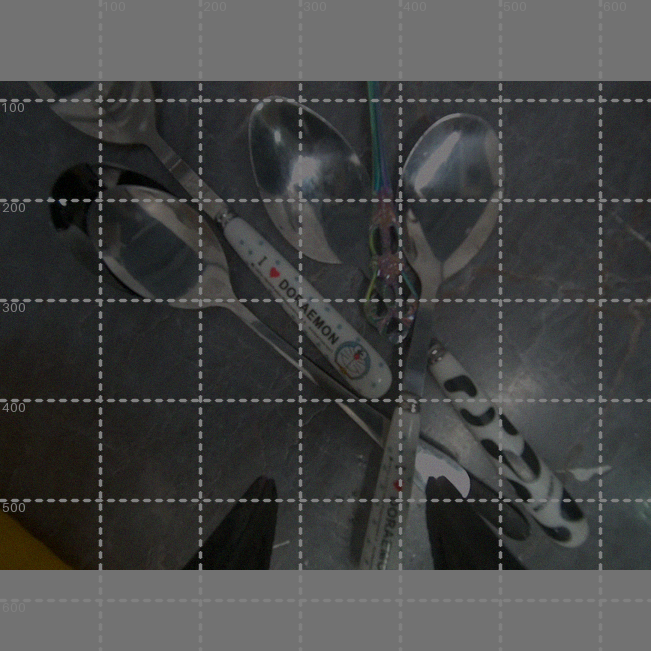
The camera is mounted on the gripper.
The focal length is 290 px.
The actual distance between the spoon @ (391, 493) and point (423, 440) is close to 1.0 inches.
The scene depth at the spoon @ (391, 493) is 4.1 inches.
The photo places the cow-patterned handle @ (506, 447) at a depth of 3.9 inches.
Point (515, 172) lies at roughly 4.0 inches from the camera.
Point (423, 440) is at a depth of 4.6 inches.
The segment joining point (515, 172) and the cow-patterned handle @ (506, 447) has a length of 3.8 inches.
